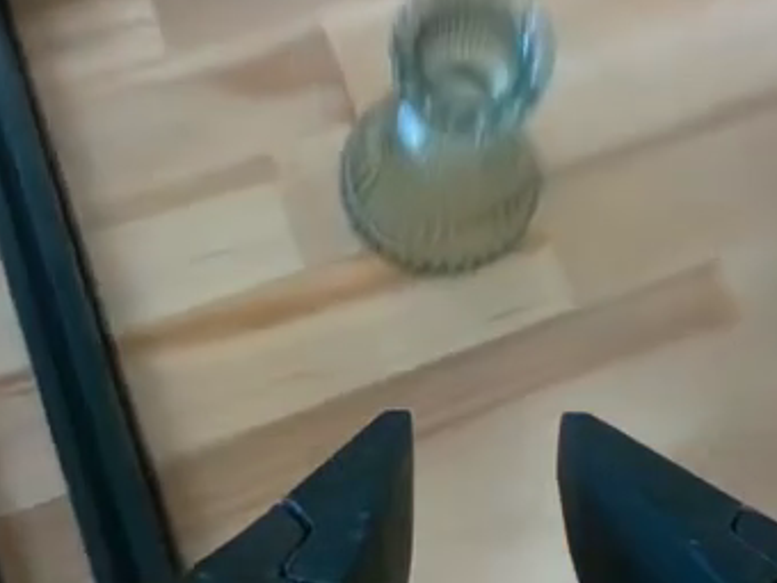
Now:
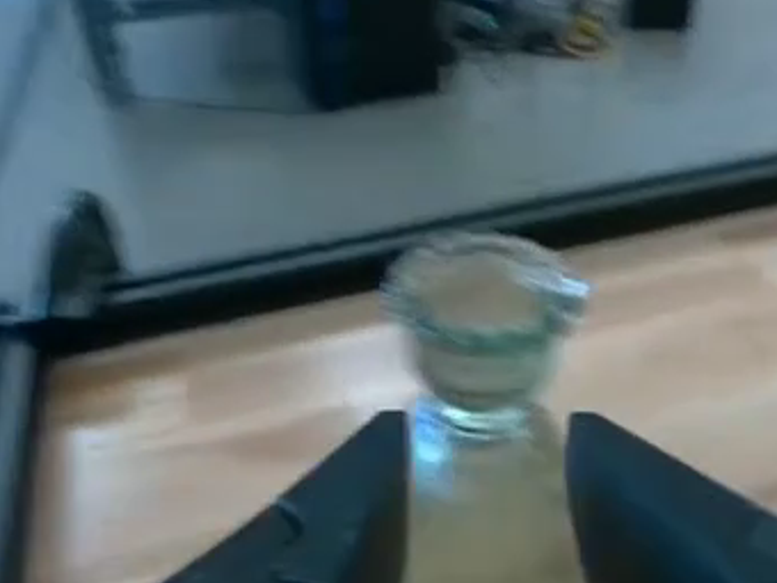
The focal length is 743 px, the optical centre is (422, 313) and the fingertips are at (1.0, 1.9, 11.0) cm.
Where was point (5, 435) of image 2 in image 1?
[5, 85]
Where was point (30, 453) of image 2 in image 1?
[29, 91]
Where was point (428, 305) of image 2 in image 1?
[415, 50]
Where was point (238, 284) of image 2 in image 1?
out of view
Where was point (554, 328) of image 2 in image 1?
[526, 95]
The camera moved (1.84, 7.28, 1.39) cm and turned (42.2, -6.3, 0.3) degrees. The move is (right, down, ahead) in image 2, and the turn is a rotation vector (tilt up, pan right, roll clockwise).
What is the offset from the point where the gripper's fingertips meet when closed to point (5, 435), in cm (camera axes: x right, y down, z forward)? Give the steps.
Same point in image 1: (5, 85)
Lens distortion: small
Without the rotation = (5, 85) rotated by (-42.2, 6.3, -0.3) degrees = (90, 661)
Shift in y = 661 - 435 = 226 px
Pixels from centre = 661 - 313 = 348 px
Depth = (focal length * move down - pixels from centre * move ahead) / shift = (743 * 7.28 - 348 * 1.39) / 226 = (5409.04 - 483.72) / 226 = 4925.32 / 226 = 21.8 cm
Right of the camera: about -12.4 cm
Down from the camera: about 3.6 cm
Offset = (right, down, depth) - fingertips = (-12.4, 3.6, 21.8) - (1.0, 1.9, 11.0) = (-13.4, 1.7, 10.8) cm
Between the fingers? no
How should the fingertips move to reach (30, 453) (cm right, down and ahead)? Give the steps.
Same point in image 1: (29, 91)
Lens distortion: small
Without the rotation = (29, 91) rotated by (-42.2, 6.3, -0.3) degrees = (111, 668)
Shift in y = 668 - 453 = 215 px
Pixels from centre = 668 - 313 = 355 px
Depth = (focal length * move down - pixels from centre * move ahead) / shift = (743 * 7.28 - 355 * 1.39) / 215 = (5409.04 - 493.45) / 215 = 4915.59 / 215 = 22.9 cm
Right of the camera = (x - centre x) * depth / focal length = (30 - 422) * 22.9 / 743 = -12.1 cm
Down from the camera = (y - centre y) * depth / focal length = (453 - 313) * 22.9 / 743 = 4.3 cm
Offset = (right, down, depth) - fingertips = (-12.1, 4.3, 22.9) - (1.0, 1.9, 11.0) = (-13.1, 2.4, 11.9) cm
Between the fingers? no
